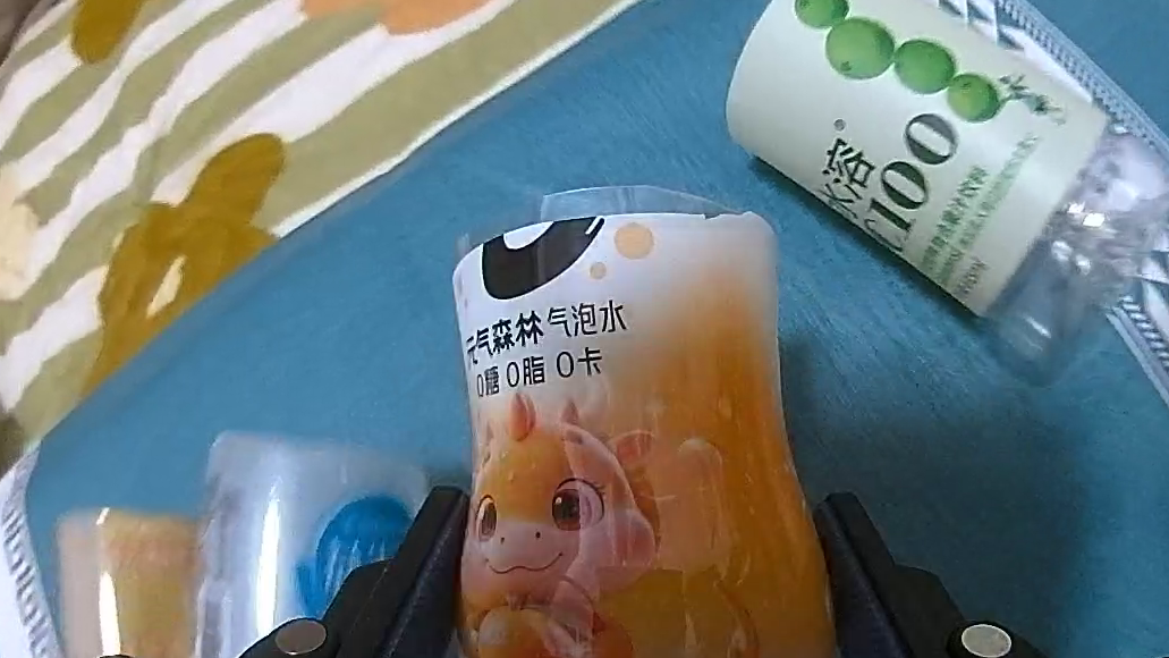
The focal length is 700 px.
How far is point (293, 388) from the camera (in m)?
0.205
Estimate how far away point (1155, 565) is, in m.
0.146
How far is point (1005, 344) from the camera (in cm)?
17.3
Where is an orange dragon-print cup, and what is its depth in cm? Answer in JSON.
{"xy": [642, 631], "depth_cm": 7.7}
